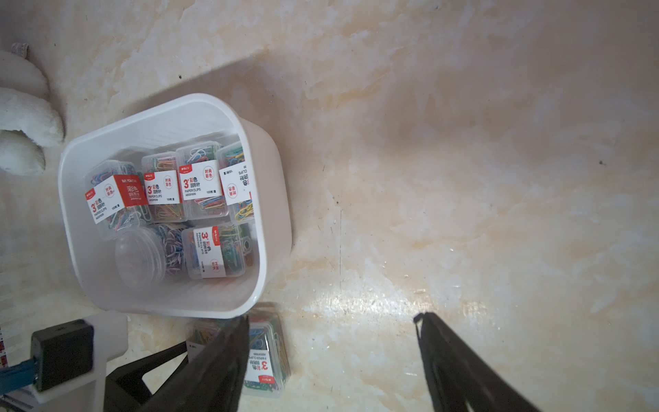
> In this image, which way should the gripper move vertically to get farther from the white storage box seen at x=160, y=108? Answer up or down.
Down
> If the round tub seen at x=139, y=261 were slid to the white storage box seen at x=160, y=108, which way would it move in the image, down or up?
Up
> is the round tub seen at x=139, y=261 right of the gripper?
No
> Determine whether the white storage box seen at x=160, y=108 lies to the right or left of the gripper in image coordinates.
Left
